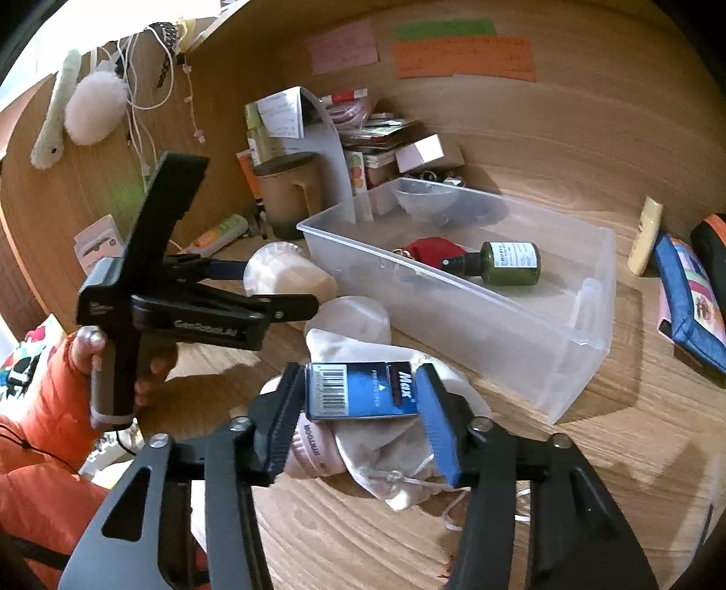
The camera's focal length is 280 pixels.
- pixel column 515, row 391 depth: 16.5 centimeters.
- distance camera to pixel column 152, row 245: 12.2 centimeters.
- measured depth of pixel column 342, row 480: 14.2 centimeters.
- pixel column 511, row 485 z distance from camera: 4.9 centimeters.
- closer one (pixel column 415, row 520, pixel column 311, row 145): Pixel column 415, row 520.
